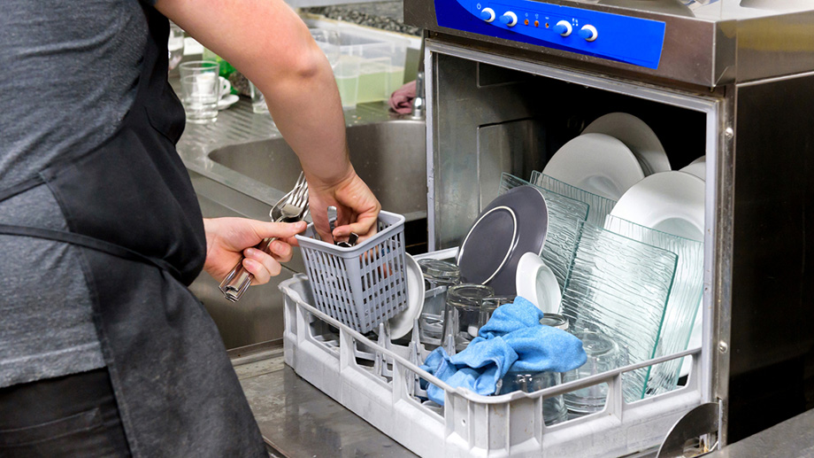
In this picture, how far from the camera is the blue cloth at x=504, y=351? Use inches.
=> 63.6 in
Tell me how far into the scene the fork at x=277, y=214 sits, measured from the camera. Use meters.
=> 1.969 m
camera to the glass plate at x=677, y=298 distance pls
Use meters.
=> 1.790 m
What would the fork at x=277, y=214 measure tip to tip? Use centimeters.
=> 20.7 cm
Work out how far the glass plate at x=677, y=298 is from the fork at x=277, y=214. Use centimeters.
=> 60.0 cm
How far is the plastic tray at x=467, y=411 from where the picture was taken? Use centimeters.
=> 156.5 cm
